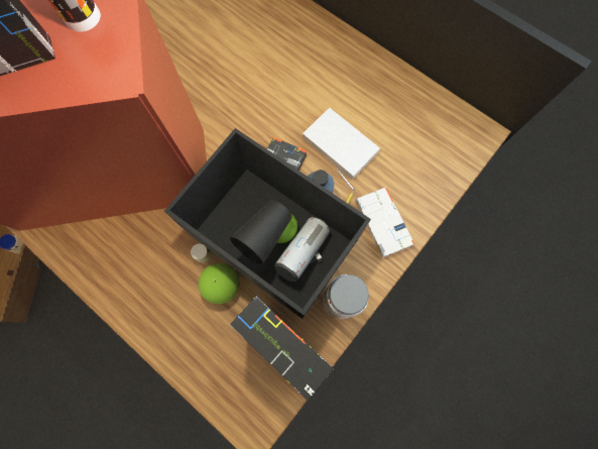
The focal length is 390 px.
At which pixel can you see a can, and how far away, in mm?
(302, 249), 760 mm

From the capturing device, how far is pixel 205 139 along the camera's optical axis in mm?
905

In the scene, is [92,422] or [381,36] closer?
[381,36]

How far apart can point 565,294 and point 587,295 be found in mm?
91

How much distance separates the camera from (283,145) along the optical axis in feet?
2.853

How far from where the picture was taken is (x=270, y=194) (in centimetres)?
86.7

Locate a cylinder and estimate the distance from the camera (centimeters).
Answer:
[201, 253], 79.6 centimeters

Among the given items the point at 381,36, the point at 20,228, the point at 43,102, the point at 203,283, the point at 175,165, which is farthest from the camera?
the point at 381,36

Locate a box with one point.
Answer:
(340, 143)

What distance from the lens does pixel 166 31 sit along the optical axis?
986 mm

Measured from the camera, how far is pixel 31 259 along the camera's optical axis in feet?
5.192

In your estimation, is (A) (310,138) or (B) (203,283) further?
(A) (310,138)

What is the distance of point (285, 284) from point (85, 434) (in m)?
1.238

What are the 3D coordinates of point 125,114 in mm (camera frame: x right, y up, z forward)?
(-228, 144, 512)

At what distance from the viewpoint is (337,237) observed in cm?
84.1

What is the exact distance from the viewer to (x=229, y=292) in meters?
0.752

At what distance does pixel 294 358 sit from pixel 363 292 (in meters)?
0.178

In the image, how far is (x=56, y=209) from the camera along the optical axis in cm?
76.7

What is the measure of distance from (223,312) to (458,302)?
3.836 ft

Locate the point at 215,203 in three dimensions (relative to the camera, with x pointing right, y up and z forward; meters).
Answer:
(-0.180, 0.045, 0.842)
